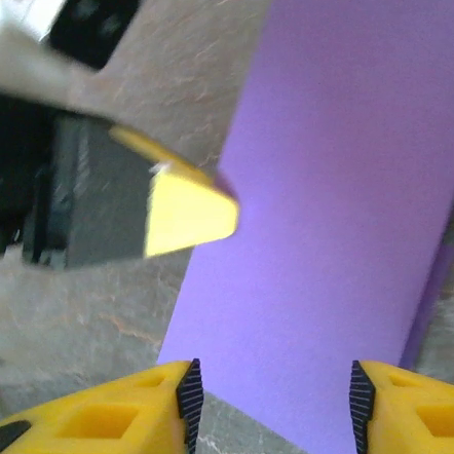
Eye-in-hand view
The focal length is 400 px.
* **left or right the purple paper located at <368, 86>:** right
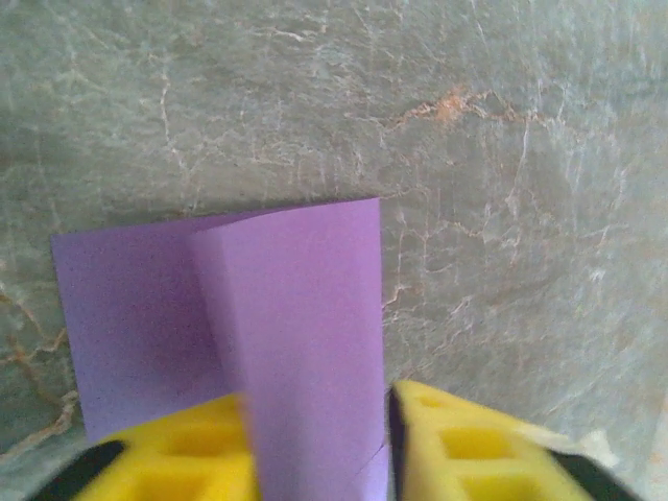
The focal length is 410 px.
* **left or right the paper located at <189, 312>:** left
